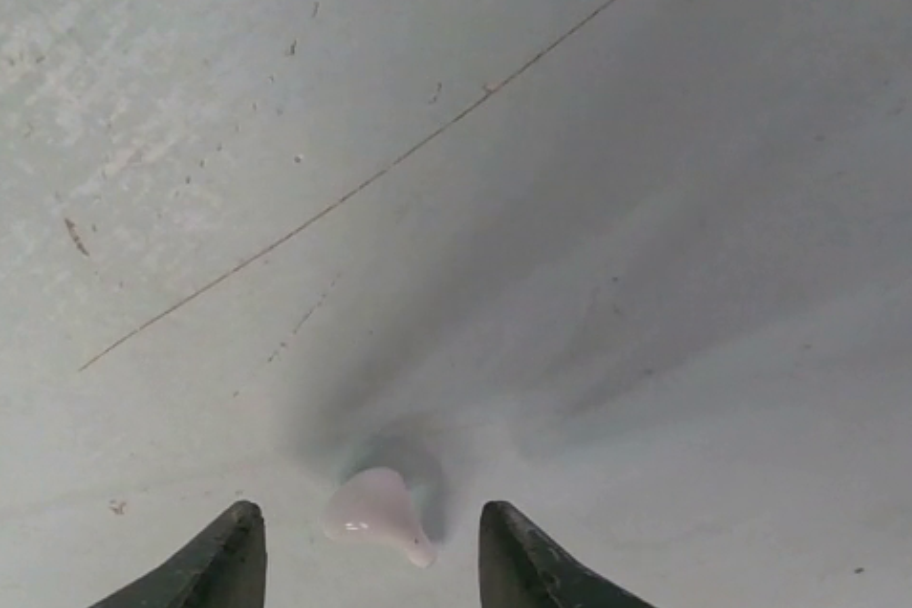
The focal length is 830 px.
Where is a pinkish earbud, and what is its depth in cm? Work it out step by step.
Location: (377, 507)
Edges: (377, 543), (400, 472)
Size in the image = √((400 − 377)² + (543 − 472)²) = 75 px
Actual size ≈ 1.4 cm
Distance = focal length × actual size ÷ size in the image = 830 × 1.4 ÷ 75 = 15.5 cm
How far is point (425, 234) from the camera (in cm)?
13.0
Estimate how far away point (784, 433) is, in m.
0.156
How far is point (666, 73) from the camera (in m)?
0.113
